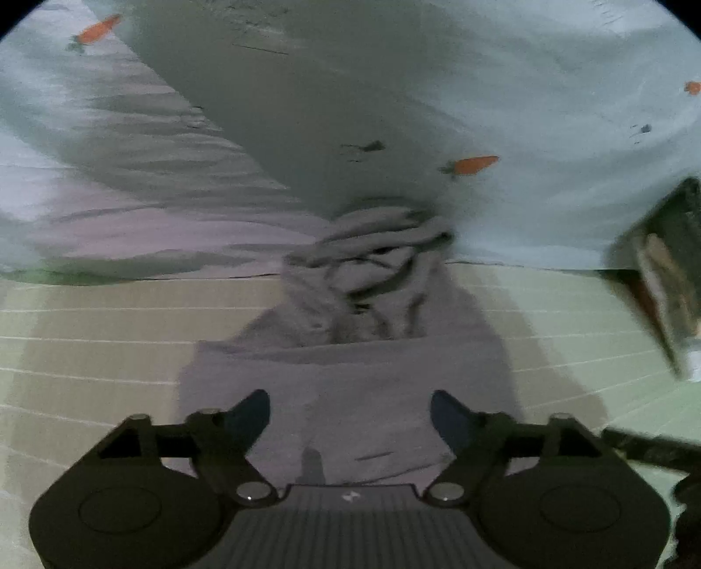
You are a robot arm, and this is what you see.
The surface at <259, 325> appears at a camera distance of 29.4 centimeters.
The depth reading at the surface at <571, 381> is 31.2 centimeters.
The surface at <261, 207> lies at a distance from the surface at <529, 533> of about 39.5 centimeters.
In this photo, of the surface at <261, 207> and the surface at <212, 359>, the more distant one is the surface at <261, 207>.
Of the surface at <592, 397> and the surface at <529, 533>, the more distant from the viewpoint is the surface at <592, 397>.
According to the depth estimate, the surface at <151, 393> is 23.9 centimeters from the camera.
